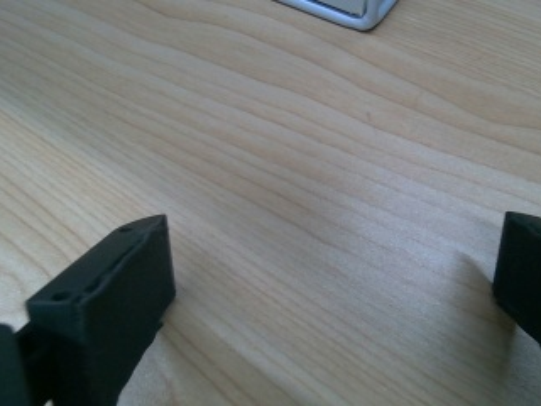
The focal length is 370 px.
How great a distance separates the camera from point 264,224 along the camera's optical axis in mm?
111

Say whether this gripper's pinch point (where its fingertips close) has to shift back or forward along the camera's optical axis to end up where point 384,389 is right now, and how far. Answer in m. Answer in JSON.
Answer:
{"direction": "back", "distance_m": 0.023}

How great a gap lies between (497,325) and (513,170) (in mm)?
52

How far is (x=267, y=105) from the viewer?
0.435 ft

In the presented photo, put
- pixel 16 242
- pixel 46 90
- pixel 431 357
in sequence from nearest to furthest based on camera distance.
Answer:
pixel 431 357 → pixel 16 242 → pixel 46 90

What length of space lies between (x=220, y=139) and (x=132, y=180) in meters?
0.031

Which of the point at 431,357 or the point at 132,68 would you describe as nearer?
the point at 431,357

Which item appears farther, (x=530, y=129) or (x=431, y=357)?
(x=530, y=129)

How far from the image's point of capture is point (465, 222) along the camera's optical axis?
0.350 ft

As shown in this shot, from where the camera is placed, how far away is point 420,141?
0.397 ft

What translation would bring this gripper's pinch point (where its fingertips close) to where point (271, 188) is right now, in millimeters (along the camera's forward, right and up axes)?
(5, -18, 11)

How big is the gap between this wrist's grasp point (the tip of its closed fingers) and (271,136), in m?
0.037

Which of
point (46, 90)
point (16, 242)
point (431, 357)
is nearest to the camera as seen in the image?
point (431, 357)

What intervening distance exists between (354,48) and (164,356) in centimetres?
12.7

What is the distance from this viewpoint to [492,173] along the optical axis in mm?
114

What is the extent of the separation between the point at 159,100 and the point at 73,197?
4.5 cm

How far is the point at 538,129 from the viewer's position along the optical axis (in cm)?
12.0

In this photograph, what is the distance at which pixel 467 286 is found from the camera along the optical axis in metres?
0.098

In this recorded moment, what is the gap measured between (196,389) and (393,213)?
0.072m

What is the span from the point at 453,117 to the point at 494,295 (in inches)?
2.48

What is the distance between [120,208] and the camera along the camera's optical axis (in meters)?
0.117

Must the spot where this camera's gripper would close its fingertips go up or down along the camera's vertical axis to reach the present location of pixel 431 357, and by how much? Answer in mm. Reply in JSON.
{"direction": "down", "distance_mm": 33}

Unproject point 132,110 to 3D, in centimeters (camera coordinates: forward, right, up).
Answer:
(13.5, -4.9, 3.3)

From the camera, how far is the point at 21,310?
105 millimetres

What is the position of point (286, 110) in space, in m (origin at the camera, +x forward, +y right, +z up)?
(0.131, 0.006, 0.033)

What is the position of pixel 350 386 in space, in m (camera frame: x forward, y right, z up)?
(0.089, 0.020, -0.045)
